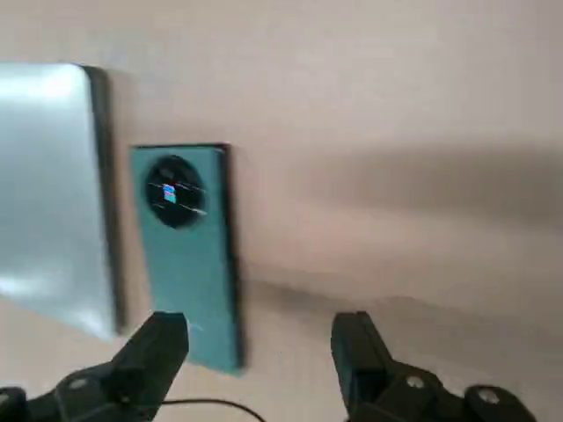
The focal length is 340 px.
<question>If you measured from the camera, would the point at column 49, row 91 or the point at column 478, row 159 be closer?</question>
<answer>The point at column 478, row 159.</answer>
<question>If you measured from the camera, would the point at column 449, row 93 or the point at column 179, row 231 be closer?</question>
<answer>The point at column 449, row 93.</answer>
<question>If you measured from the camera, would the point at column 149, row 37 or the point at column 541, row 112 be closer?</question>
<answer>The point at column 541, row 112.</answer>
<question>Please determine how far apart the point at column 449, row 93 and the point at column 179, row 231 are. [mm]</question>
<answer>168 mm.</answer>
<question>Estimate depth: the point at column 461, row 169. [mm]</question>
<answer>157 mm.</answer>
